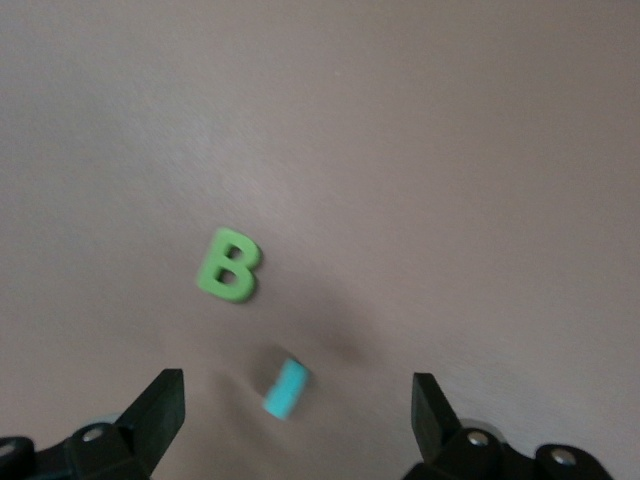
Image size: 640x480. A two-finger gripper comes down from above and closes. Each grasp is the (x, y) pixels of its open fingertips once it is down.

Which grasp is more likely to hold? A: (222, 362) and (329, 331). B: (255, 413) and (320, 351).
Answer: B

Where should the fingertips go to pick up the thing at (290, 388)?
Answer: [[259, 363], [316, 400]]

